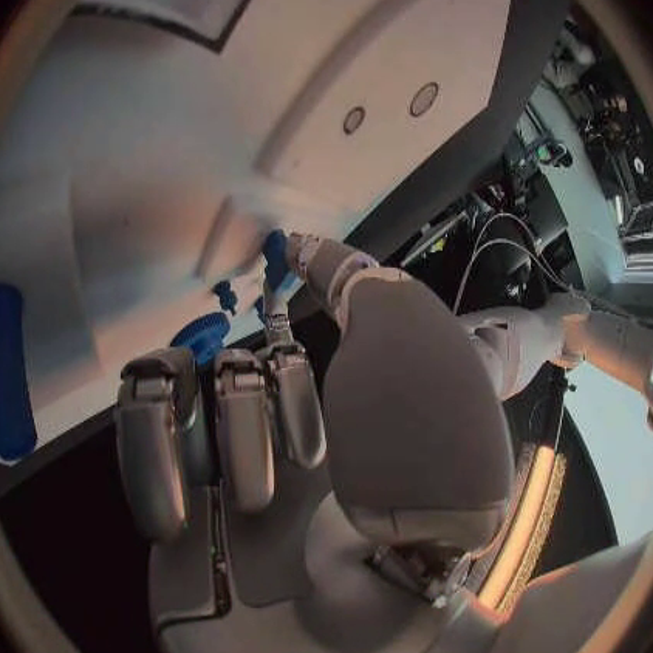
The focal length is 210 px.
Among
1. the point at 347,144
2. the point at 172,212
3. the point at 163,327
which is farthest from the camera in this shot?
the point at 163,327

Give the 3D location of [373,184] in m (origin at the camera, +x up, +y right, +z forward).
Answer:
(0.094, 0.039, 0.156)

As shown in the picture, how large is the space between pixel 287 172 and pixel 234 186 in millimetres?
25

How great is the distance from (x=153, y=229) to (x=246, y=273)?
87mm

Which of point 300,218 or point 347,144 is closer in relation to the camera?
point 347,144

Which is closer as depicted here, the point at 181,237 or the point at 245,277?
the point at 181,237

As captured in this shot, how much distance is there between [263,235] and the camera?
0.127 metres

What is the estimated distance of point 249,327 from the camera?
29.2cm

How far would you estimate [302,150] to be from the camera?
8.2 cm

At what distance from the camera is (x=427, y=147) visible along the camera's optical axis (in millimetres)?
147

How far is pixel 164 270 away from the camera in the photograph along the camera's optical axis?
0.089m

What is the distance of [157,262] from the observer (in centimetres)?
8.1

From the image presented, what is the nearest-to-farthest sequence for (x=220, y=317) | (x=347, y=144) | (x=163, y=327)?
(x=347, y=144) → (x=163, y=327) → (x=220, y=317)

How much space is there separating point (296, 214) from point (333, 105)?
0.218ft

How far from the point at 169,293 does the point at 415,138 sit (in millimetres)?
188

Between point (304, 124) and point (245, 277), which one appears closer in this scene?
point (304, 124)

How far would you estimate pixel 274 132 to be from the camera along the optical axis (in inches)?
2.78

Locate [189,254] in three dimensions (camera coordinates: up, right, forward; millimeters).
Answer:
(31, -74, 96)

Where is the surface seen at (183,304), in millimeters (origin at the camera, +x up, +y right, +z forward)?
(13, -102, 128)

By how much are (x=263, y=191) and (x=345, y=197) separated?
0.238 feet

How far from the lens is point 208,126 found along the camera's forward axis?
51 millimetres

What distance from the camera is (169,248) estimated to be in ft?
0.268

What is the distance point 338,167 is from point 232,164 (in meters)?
0.062
